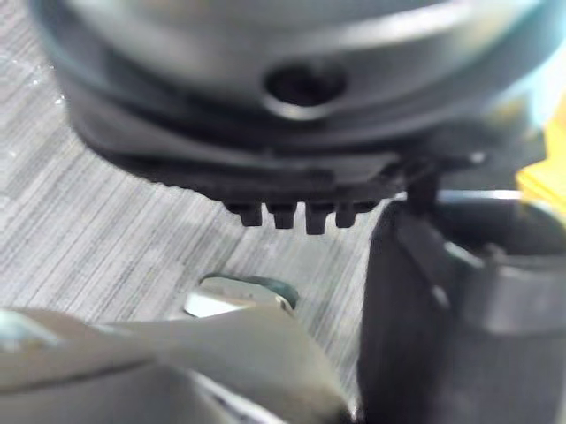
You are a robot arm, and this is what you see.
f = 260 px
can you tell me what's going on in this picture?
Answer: it's a blurry close-up of a rounded dark part with small teeth above a grey striped surface, with a black piece on the right, a bit of yellow at the edge and a pale shiny shape at the lower left.
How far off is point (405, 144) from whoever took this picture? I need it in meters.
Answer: about 0.049 metres
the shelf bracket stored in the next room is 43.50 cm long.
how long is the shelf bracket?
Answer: the shelf bracket is 43.50 cm long.
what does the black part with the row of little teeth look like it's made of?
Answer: it looks like hard black plastic, or maybe metal painted black.
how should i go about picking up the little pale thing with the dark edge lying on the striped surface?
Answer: go in slowly and grip it gently by its sides, since it's small and could slip.
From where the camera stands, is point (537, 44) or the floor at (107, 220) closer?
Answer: point (537, 44)
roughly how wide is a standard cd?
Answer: a standard cd is about 12 cm across.
